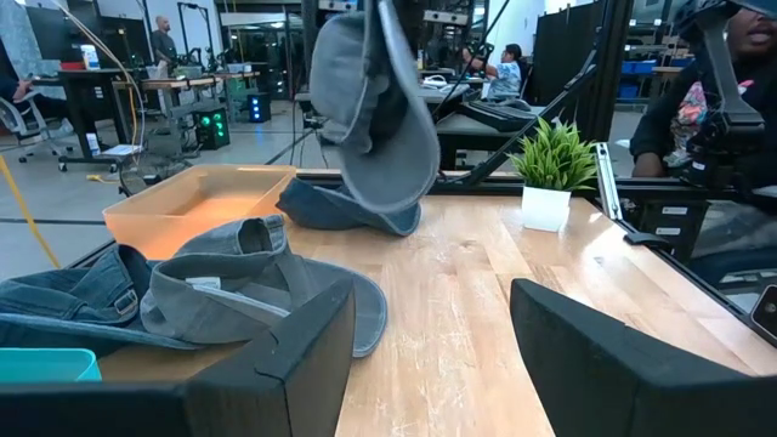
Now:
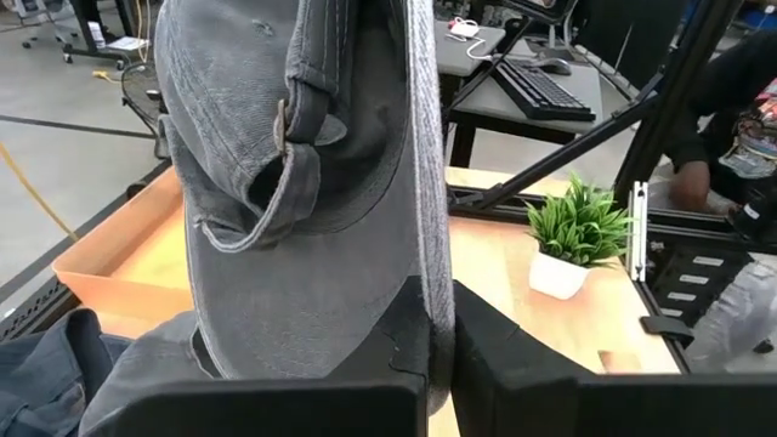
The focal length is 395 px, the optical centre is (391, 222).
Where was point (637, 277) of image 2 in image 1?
[616, 217]
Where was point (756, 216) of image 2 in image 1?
[703, 167]
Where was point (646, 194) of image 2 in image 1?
[607, 152]
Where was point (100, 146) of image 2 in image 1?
[92, 236]
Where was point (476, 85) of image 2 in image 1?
[450, 118]
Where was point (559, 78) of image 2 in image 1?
[520, 112]
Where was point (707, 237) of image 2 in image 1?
[668, 189]
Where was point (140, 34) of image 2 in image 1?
[133, 141]
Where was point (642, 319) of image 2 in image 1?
[625, 237]
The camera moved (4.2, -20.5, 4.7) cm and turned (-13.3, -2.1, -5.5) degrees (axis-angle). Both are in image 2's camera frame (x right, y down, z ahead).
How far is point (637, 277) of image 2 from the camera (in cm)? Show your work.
In image 1: (616, 217)
Lens distortion: small
Corrected for the turn = (616, 217) rotated by (13.3, 2.1, 5.5) degrees = (645, 146)
Shift in y = 146 - 277 = -131 px
Pixels from centre = 146 - 222 = -76 px
Depth = (focal length * move down - pixels from centre * move ahead) / shift = (395 * (-20.5) - (-76) * 4.7) / (-131) = (-8097.5 - (-357.2)) / (-131) = -7740.3 / (-131) = 59.1 cm
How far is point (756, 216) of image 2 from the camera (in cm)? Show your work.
In image 1: (703, 167)
Lens distortion: small
Corrected for the turn = (703, 167) rotated by (13.3, 2.1, 5.5) degrees = (754, 100)
Shift in y = 100 - 216 = -116 px
Pixels from centre = 100 - 222 = -122 px
Depth = (focal length * move down - pixels from centre * move ahead) / shift = (395 * (-20.5) - (-122) * 4.7) / (-116) = (-8097.5 - (-573.4)) / (-116) = -7524.1 / (-116) = 64.9 cm
